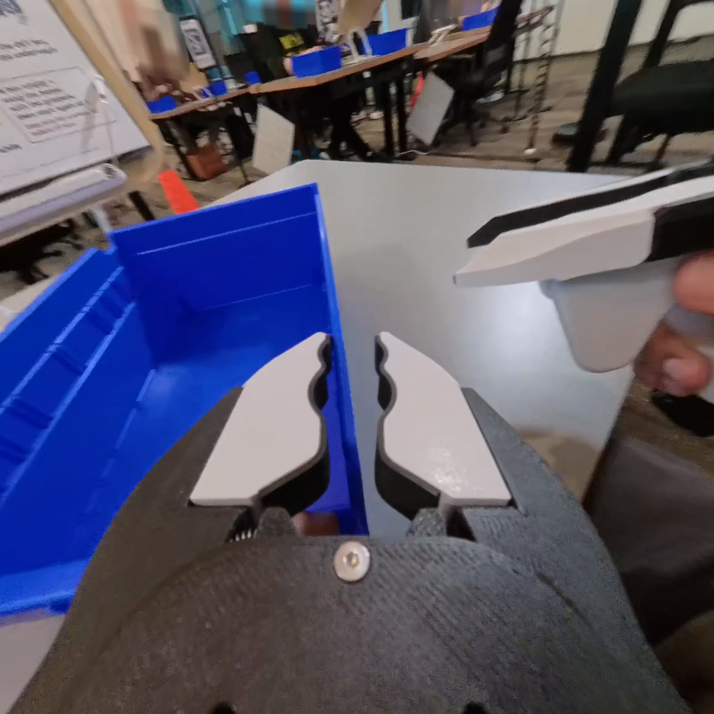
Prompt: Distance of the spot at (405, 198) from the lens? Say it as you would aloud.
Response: Nineteen inches

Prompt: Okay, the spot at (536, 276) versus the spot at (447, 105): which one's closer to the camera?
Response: The spot at (536, 276)

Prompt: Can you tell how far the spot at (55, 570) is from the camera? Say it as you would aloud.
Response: Five inches

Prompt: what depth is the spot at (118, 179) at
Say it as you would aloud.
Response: Twelve inches

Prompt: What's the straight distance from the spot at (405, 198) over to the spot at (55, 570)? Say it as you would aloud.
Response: Twenty-one inches

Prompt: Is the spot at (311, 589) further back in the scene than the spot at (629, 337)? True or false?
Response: False

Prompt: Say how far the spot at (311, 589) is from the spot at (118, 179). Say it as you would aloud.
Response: Seventeen inches

